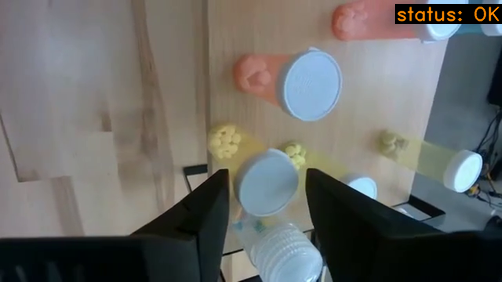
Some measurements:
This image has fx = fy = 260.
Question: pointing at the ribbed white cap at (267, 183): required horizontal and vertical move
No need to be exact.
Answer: Left 3 millimetres / up 4 millimetres.

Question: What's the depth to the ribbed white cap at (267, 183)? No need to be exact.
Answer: Roughly 101 millimetres.

